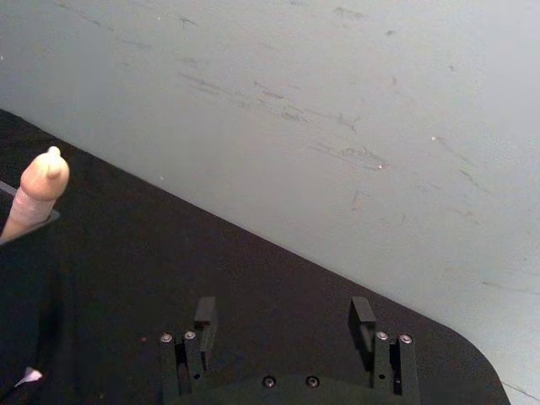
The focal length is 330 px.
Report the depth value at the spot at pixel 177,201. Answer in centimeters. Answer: Maybe 44.9 centimeters.
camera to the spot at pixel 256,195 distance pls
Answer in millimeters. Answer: 442 millimeters.
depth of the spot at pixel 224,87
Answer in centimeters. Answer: It's roughly 40.3 centimeters from the lens.
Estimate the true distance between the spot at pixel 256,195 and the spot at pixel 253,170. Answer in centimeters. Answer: approx 3.5 centimeters
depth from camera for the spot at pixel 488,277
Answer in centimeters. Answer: About 39.4 centimeters.
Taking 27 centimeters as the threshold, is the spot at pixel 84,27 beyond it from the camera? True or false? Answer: True.
